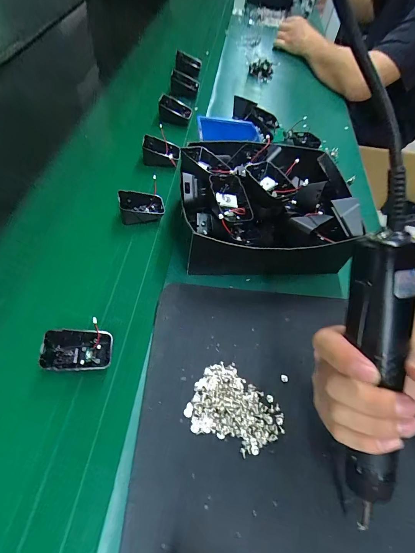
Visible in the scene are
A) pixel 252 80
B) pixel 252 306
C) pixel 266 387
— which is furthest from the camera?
pixel 252 80

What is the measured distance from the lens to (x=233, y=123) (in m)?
0.523

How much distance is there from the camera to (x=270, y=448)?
0.284 metres

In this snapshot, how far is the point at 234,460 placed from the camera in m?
0.277

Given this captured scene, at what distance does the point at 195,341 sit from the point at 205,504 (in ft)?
0.509

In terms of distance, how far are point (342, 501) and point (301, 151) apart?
45.4cm

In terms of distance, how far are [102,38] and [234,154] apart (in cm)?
116.9

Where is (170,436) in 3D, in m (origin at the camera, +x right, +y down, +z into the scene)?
(-0.037, 0.161, 0.283)

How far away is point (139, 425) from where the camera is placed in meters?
0.288

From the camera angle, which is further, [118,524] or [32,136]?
[32,136]

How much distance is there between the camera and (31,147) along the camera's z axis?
1665 millimetres

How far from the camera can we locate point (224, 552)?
0.788 feet

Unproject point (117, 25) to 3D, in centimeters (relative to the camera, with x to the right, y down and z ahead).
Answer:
(-32.0, -89.6, 103.9)

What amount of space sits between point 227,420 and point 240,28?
1.105 meters

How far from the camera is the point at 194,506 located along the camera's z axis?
0.836ft

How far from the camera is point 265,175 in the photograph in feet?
1.235

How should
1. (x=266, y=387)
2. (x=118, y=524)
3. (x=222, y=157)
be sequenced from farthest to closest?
(x=222, y=157) → (x=266, y=387) → (x=118, y=524)

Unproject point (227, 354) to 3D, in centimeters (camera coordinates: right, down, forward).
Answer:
(2.4, 9.3, 33.6)

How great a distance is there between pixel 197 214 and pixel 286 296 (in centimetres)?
16.8

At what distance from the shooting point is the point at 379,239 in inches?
6.77

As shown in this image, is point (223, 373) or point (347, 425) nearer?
point (347, 425)

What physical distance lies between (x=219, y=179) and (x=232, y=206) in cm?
3.6

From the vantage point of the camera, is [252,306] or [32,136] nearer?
[252,306]
